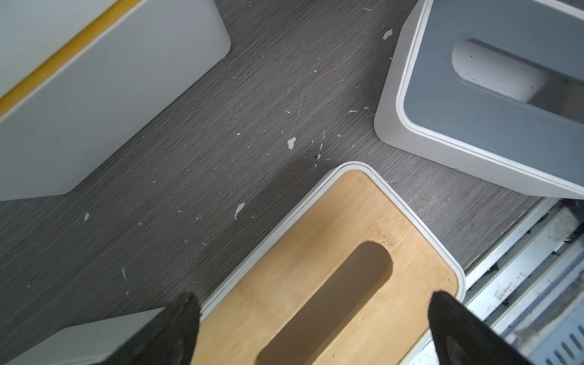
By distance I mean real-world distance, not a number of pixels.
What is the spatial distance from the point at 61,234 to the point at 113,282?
60mm

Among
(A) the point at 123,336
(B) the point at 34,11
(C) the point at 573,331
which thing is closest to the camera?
(B) the point at 34,11

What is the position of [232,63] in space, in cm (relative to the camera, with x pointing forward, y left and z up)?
(22.8, 5.5, 10.6)

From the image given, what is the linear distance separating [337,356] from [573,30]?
278 mm

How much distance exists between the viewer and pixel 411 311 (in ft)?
0.524

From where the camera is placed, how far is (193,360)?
16.1 cm

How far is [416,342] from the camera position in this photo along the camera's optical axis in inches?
6.26

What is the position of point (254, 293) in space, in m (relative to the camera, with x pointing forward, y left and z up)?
(0.163, 0.023, -0.067)

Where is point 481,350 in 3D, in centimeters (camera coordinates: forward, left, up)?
(6.7, -5.4, -4.5)

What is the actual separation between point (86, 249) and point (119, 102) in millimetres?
131

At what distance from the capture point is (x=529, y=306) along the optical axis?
217 millimetres

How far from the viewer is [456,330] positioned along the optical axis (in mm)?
78

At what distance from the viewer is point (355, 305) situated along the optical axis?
0.161 metres

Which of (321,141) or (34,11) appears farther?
(321,141)

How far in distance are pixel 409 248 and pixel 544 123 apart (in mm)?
133

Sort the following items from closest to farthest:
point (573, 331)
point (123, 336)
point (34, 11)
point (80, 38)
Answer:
point (34, 11) < point (80, 38) < point (123, 336) < point (573, 331)

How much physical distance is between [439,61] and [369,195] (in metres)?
0.104

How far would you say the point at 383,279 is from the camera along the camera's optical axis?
161 mm

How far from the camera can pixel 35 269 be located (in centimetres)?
23.1

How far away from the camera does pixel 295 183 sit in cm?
22.6

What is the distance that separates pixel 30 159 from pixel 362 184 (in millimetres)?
221

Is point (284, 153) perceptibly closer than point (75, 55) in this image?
No

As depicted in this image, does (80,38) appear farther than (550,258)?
No
